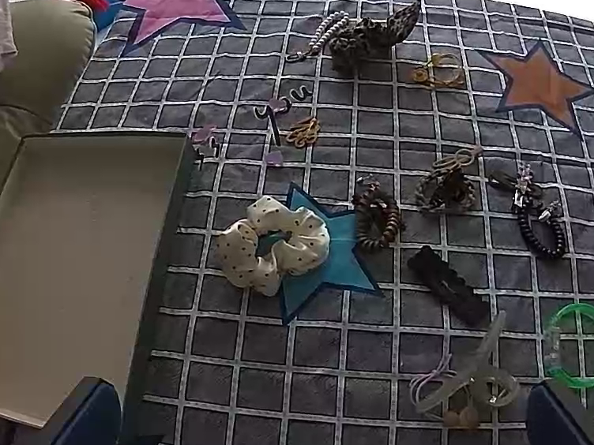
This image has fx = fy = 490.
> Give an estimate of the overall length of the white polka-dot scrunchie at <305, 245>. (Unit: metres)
0.10 m.
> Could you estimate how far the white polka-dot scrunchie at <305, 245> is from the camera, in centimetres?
41 cm.
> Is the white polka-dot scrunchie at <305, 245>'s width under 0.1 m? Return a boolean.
True
